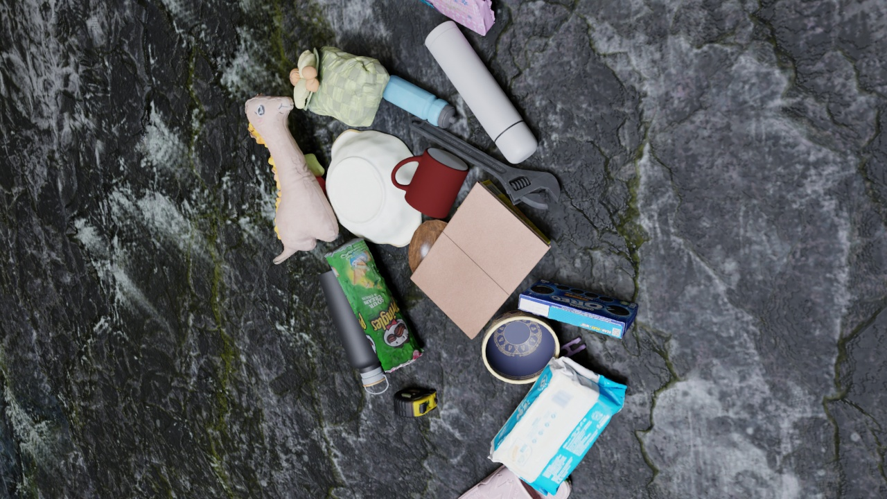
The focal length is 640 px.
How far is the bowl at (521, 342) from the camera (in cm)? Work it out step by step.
Edges: (481, 347), (560, 347)
Real span across the line of sight: about 11.8 cm
Apparent span = 560 - 481 = 79 px
Depth = focal length * real span / apparent span = 640 * 11.8 / 79 = 95.6 cm
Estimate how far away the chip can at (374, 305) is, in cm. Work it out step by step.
Edges: (343, 244), (406, 366)
Real span across the line of sight: about 22.7 cm
Apparent span = sqrt((406 - 343)^2 + (366 - 244)^2) = 137 px
Depth = focal length * real span / apparent span = 640 * 22.7 / 137 = 106.0 cm
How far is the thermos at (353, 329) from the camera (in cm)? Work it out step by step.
Edges: (321, 274), (380, 393)
Real span across the line of sight: about 23.2 cm
Apparent span = sqrt((380 - 321)^2 + (393 - 274)^2) = 133 px
Depth = focal length * real span / apparent span = 640 * 23.2 / 133 = 111.6 cm
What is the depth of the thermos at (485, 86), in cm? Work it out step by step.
Edges: (435, 26), (527, 158)
Real span across the line of sight: about 23.1 cm
Apparent span = sqrt((527 - 435)^2 + (158 - 26)^2) = 161 px
Depth = focal length * real span / apparent span = 640 * 23.1 / 161 = 91.8 cm
